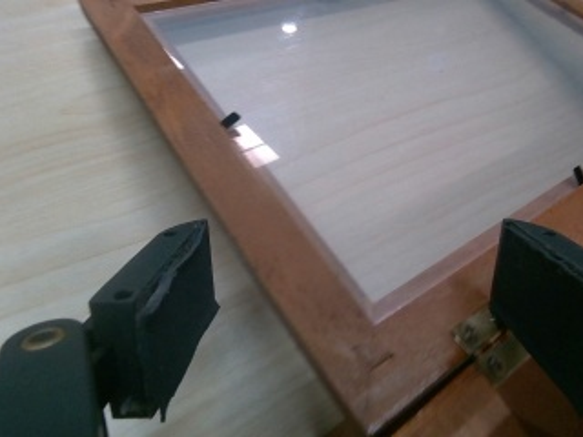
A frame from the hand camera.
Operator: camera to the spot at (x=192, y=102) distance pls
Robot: approximately 129 mm
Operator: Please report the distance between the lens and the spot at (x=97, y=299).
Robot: approximately 65 mm
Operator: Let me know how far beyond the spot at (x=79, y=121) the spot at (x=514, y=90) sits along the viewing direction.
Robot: approximately 64 mm
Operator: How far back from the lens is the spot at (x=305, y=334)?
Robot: approximately 80 mm
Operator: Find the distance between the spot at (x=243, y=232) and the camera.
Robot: approximately 94 mm
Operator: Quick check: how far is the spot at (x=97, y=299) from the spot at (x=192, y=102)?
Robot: approximately 81 mm
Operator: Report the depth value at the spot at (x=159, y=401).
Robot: approximately 72 mm
